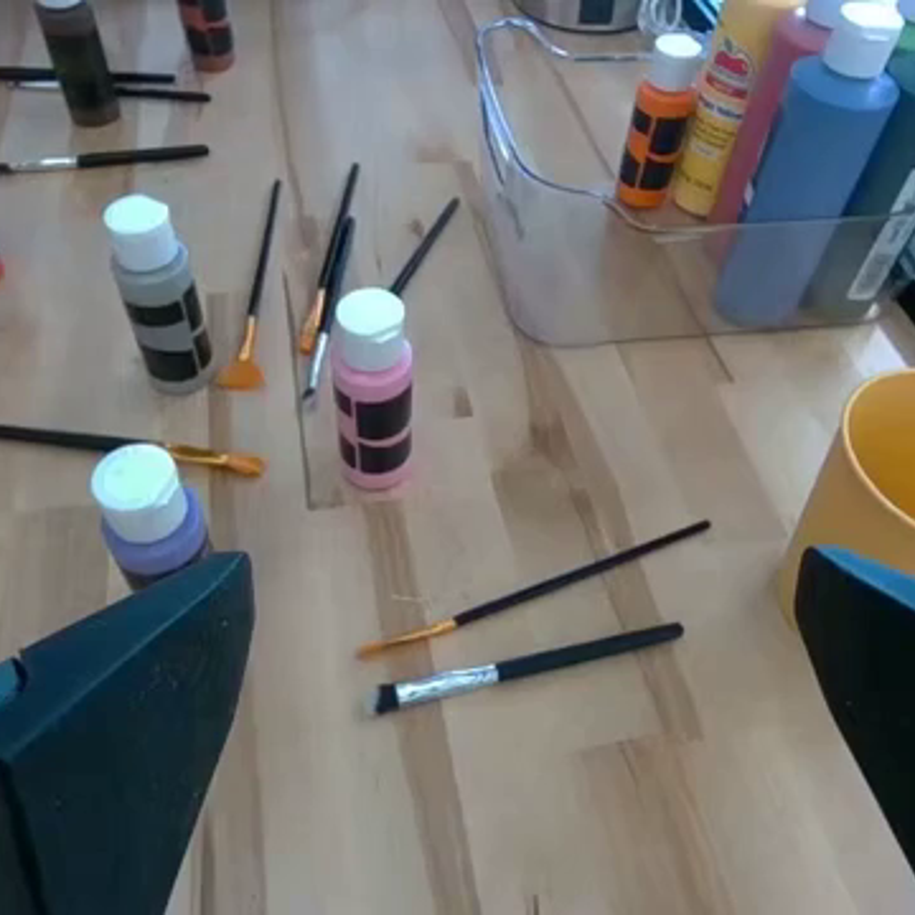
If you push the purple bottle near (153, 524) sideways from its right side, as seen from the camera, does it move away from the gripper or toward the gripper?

away from the gripper

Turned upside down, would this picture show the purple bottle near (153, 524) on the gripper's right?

yes

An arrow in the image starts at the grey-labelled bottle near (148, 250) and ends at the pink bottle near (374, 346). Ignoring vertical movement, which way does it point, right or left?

right

